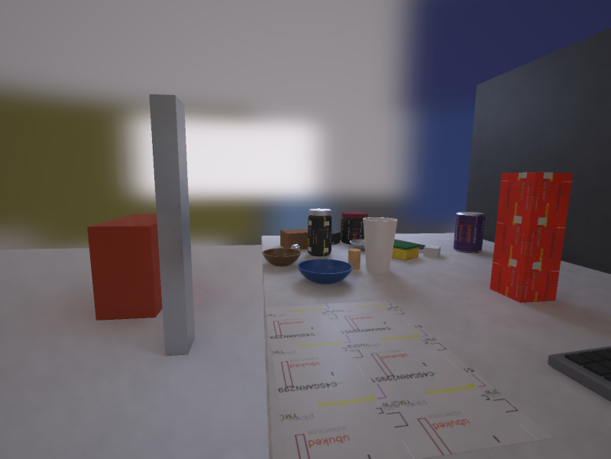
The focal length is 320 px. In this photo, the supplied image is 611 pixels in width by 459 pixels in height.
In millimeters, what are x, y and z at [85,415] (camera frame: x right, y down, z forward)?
(-973, 821, 1429)

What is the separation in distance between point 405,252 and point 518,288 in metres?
0.29

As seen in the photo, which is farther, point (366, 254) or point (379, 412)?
point (366, 254)

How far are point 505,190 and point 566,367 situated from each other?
32.1cm

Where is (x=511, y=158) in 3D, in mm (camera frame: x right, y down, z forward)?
(654, -225, 1025)

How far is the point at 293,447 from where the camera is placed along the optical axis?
0.24 m

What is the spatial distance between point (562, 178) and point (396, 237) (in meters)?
0.64

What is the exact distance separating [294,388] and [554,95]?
102.5 cm

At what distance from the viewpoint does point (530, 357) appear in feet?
1.22

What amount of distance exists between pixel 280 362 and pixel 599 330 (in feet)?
1.44

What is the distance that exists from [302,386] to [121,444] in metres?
1.39

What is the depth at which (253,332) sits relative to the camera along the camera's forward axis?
2.21 metres

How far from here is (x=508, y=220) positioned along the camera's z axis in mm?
560

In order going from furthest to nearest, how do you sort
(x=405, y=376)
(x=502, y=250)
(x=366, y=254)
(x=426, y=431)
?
(x=366, y=254), (x=502, y=250), (x=405, y=376), (x=426, y=431)

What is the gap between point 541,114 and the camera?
0.92 m

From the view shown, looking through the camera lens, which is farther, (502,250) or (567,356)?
(502,250)

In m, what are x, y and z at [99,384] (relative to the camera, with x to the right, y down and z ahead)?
(-1.047, 0.787, 1.641)

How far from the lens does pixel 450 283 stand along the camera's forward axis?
63.7 cm

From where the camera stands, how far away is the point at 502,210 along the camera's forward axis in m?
0.57

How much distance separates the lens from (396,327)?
445 mm

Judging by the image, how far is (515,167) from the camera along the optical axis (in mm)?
1007

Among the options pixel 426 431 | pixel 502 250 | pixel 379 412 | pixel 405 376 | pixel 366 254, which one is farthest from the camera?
pixel 366 254

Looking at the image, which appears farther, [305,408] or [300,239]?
[300,239]
